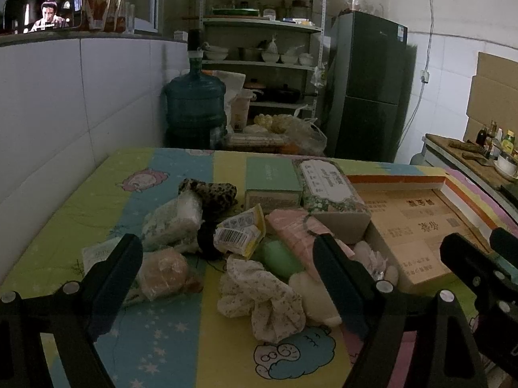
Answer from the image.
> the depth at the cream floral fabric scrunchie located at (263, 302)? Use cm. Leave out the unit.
17.5
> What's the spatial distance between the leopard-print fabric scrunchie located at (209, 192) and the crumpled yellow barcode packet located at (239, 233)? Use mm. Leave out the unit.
68
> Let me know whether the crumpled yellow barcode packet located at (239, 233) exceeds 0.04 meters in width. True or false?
True.
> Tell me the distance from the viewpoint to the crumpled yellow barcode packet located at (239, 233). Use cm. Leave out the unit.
23.4
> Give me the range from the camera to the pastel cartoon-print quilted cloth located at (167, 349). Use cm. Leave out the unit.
16.2
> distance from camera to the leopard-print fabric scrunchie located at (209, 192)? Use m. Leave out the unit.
0.281
